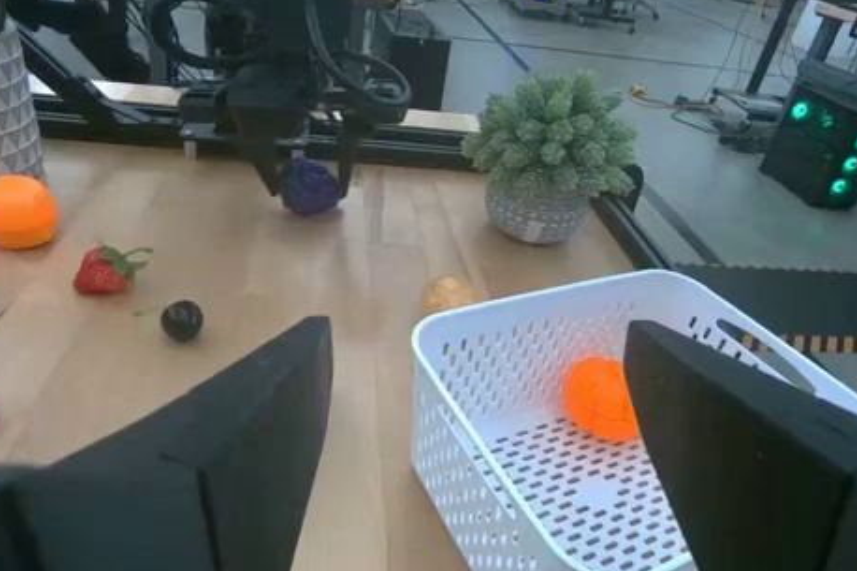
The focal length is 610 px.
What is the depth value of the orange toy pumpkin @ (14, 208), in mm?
427 millimetres.
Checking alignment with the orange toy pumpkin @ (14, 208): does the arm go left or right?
Left.
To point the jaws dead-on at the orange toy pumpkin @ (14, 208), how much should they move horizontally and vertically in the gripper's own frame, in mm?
299 millimetres left / 60 millimetres down.
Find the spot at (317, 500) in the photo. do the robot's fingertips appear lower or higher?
Higher.
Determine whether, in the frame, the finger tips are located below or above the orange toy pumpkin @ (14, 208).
Below.
